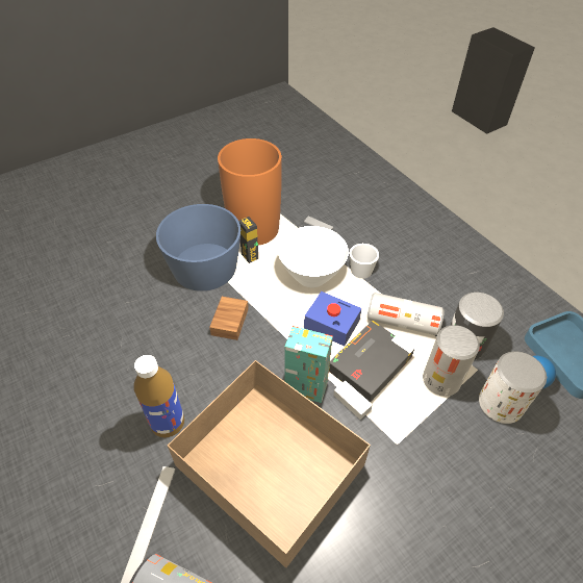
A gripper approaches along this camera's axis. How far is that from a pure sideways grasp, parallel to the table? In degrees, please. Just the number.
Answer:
50
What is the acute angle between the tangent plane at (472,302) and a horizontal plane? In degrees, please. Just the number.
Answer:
0
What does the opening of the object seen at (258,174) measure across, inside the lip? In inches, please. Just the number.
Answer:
4.5
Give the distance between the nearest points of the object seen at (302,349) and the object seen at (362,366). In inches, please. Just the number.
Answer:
0.7
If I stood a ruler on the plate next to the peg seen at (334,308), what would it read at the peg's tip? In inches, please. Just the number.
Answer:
0.4
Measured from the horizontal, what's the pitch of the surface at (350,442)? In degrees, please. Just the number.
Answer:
90
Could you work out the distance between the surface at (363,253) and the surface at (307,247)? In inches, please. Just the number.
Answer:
4.6
